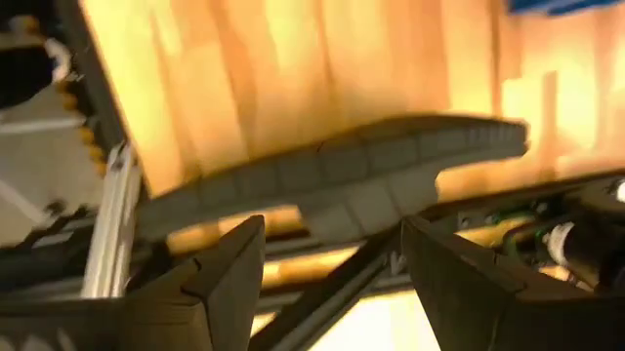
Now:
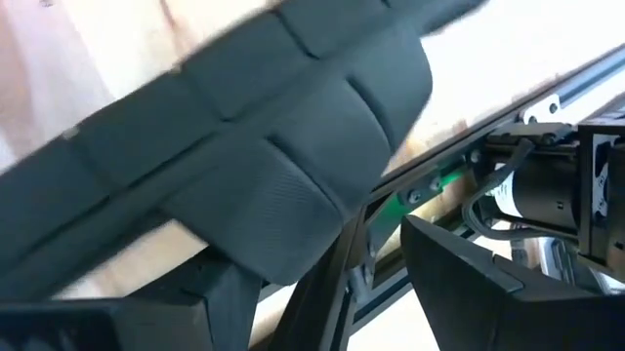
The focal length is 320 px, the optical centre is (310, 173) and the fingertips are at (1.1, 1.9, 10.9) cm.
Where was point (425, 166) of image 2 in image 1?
[487, 202]
